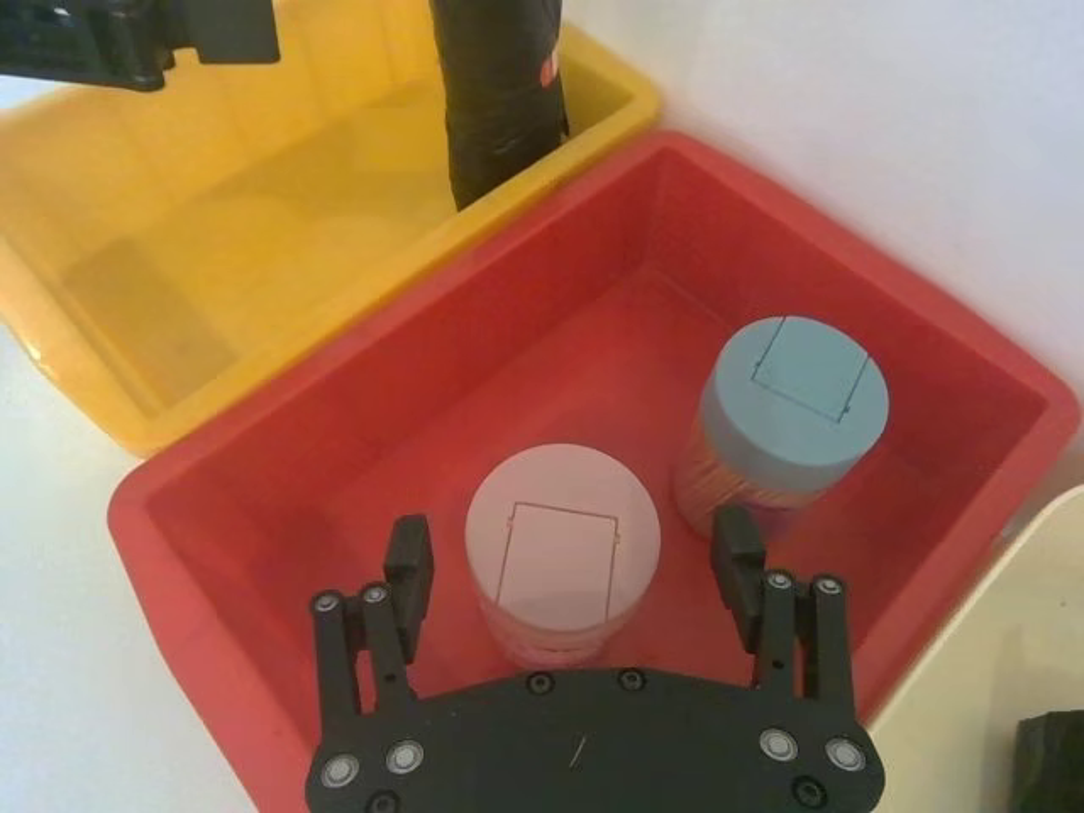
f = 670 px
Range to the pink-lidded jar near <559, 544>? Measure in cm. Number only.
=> 16.4
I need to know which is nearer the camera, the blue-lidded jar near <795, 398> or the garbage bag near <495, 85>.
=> blue-lidded jar
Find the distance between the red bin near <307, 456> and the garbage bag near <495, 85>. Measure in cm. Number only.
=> 14.7
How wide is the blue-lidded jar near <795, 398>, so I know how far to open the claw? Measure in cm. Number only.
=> 4.6
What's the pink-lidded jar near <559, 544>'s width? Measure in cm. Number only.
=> 4.8
